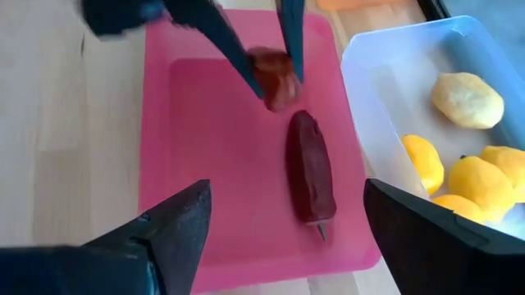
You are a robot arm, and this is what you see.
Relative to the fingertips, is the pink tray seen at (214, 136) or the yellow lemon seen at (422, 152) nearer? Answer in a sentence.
Among the pink tray and the yellow lemon seen at (422, 152), the end effector's fingertips are closer to the pink tray.
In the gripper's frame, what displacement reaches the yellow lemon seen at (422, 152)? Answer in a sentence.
In the end effector's frame, the offset from the fingertips to the yellow lemon seen at (422, 152) is 6.0 inches to the right, 1.8 inches down and 6.2 inches forward.
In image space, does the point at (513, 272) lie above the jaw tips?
No.
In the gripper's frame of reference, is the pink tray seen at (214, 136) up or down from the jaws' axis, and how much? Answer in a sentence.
The gripper's vertical error to the pink tray seen at (214, 136), expressed in its own frame, is 1.4 inches down.
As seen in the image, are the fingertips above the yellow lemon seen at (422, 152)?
No.
